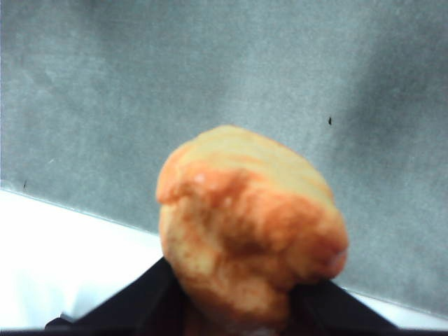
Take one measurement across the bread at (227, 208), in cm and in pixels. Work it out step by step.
Real size ≈ 5.1 cm
Edge pixels: (172, 151), (299, 283)
Apparent size = sqrt((299 - 172)^2 + (283 - 151)^2) = 183 px
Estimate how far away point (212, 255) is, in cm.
7.7
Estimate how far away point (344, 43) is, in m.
0.238
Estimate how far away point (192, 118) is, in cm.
28.9
